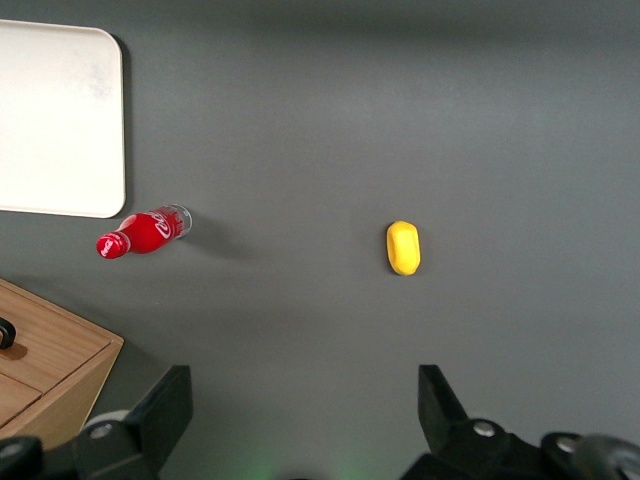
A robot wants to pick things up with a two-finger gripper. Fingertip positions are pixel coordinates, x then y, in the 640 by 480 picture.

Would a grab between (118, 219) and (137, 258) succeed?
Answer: Yes

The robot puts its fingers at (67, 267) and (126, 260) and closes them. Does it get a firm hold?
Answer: No

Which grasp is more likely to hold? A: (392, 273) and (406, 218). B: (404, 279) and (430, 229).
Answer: A

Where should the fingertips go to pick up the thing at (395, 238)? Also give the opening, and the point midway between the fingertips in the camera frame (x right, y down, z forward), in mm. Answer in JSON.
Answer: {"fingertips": [[381, 249], [422, 244]], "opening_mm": 63, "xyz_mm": [116, 10, 581]}

